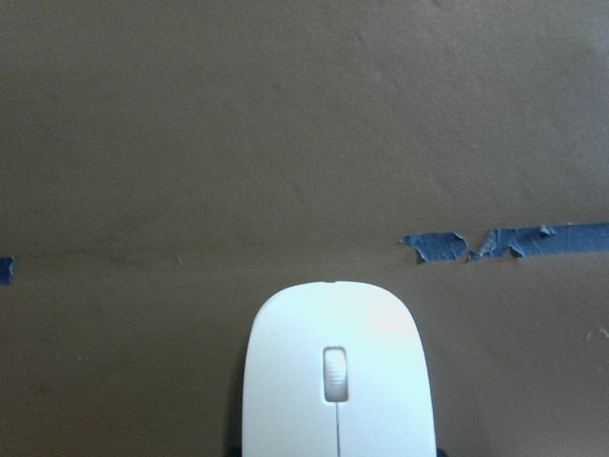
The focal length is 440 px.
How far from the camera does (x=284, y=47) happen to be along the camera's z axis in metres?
0.17

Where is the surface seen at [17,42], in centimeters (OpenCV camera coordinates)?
(-11.1, -7.3, 17.0)

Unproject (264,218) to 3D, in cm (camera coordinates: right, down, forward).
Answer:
(-1.5, -0.5, 16.1)

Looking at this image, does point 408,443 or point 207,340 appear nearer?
point 408,443

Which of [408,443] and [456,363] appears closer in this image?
[408,443]

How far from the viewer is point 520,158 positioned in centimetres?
15.9

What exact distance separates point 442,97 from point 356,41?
0.04 metres

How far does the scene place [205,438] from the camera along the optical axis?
0.15m

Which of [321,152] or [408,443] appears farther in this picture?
[321,152]

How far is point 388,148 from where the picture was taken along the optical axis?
0.16 metres

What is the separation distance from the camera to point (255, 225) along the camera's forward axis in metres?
0.16

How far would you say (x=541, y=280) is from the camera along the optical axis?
0.511 feet

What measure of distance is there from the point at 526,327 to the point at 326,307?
0.07 metres

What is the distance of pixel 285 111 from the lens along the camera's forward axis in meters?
0.16

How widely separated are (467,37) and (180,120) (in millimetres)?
111

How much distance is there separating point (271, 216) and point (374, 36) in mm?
77

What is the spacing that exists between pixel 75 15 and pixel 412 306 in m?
0.17

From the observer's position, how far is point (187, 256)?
0.527 feet

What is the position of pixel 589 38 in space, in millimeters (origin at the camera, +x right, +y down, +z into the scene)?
(105, -71, 162)

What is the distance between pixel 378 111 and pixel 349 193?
3.2cm

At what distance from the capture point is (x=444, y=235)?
15.8cm
